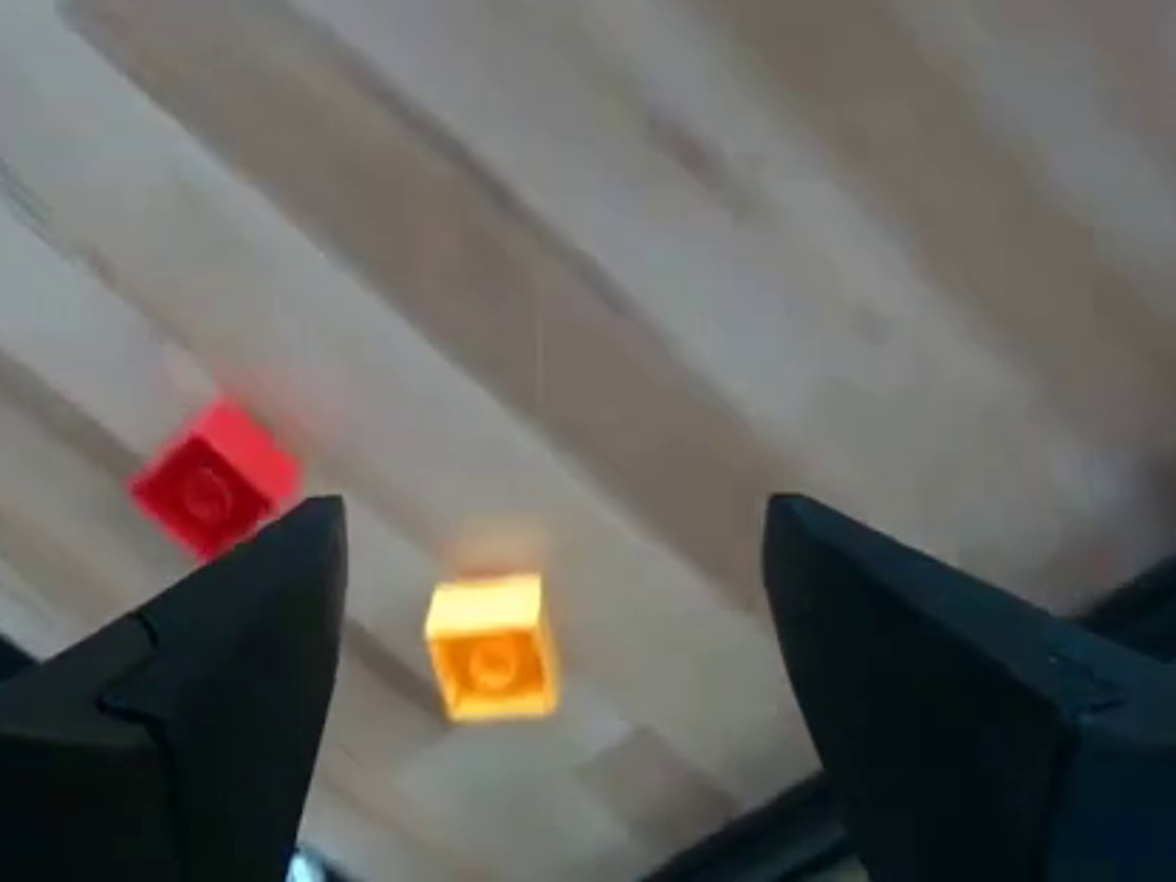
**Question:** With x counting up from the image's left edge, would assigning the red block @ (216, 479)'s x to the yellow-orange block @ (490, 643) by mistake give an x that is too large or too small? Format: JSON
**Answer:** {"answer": "too small"}

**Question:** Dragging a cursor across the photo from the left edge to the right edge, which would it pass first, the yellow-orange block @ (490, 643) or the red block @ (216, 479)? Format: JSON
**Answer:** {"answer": "the red block"}

